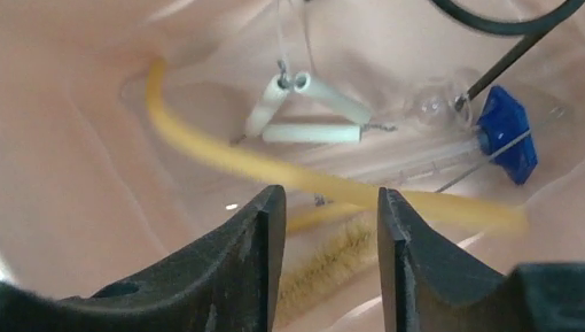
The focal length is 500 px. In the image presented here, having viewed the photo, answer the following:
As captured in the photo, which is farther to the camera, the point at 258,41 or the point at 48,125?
the point at 258,41

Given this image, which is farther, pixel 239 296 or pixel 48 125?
pixel 48 125

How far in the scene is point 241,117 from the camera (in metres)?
0.292

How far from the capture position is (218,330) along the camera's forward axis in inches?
3.14

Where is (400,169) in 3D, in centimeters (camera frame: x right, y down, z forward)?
(6.5, 0.2, 29.4)

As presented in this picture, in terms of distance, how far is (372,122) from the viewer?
0.293 metres

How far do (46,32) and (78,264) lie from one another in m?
0.092

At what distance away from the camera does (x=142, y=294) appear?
7.5 centimetres

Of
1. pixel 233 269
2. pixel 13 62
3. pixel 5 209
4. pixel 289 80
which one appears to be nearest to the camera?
pixel 233 269

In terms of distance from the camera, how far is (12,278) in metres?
0.153

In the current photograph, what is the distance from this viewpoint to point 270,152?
0.294 m

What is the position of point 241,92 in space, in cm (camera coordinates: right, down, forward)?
(-2.9, -4.3, 29.1)

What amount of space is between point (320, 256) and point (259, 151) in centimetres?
7.0

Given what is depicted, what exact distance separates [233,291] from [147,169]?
0.205 m

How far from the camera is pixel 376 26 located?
0.951ft

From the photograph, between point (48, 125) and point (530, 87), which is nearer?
point (48, 125)

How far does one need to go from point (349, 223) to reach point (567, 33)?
169 mm

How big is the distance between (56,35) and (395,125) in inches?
7.09

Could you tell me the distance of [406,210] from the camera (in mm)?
117

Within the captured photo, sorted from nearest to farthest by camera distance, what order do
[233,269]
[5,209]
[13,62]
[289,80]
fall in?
[233,269]
[5,209]
[13,62]
[289,80]

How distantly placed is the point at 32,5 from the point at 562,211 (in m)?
0.249

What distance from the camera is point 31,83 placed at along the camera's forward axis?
0.696 feet

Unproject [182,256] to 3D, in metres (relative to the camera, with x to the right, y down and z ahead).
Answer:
(-0.020, 0.017, 0.097)
